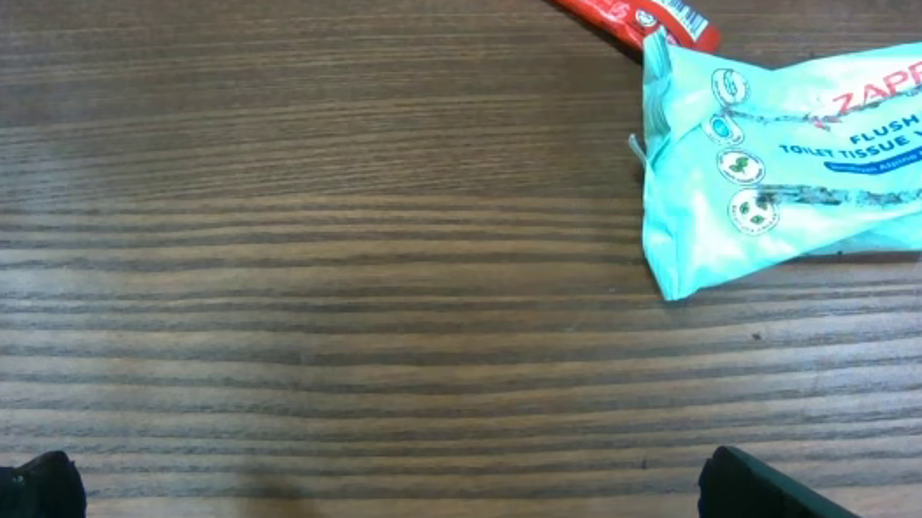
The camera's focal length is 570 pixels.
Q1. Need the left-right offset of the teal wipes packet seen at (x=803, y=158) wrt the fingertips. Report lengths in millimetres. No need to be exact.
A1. 122 mm right.

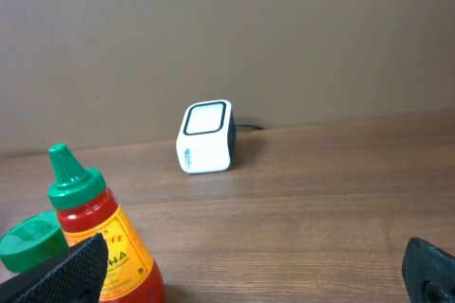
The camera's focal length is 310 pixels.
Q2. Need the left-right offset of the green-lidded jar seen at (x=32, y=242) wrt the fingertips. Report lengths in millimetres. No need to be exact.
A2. 216 mm left.

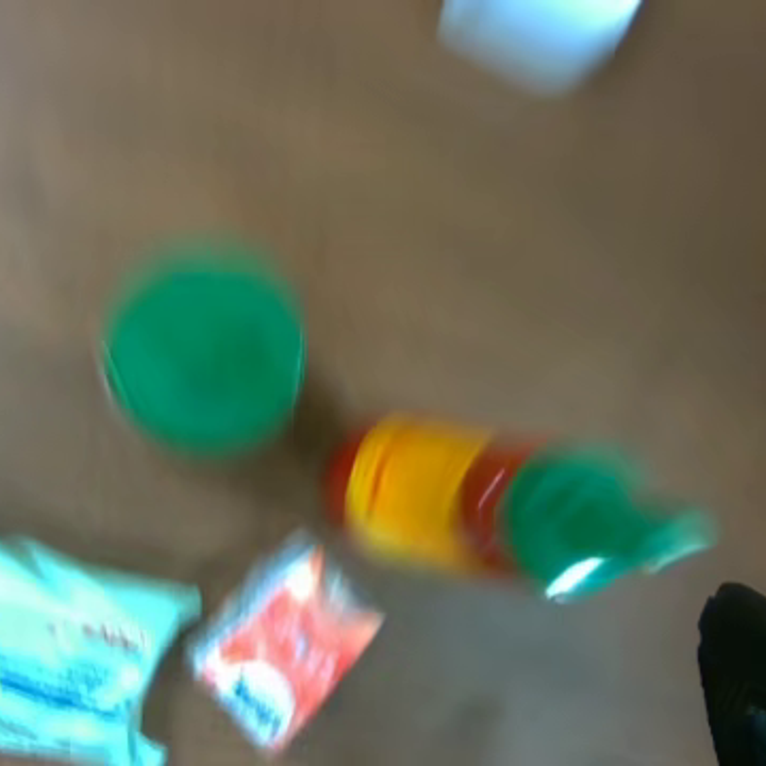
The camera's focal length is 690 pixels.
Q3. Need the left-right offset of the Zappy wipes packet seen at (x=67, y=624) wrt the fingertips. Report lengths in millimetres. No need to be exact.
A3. 105 mm left.

